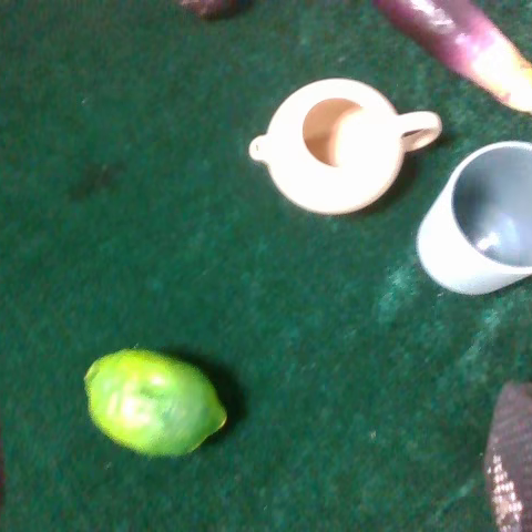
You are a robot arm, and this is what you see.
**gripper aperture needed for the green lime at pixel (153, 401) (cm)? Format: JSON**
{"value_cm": 6.1}

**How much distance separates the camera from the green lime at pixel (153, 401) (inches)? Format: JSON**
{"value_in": 15.6}

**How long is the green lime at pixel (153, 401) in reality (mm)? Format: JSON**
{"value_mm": 88}

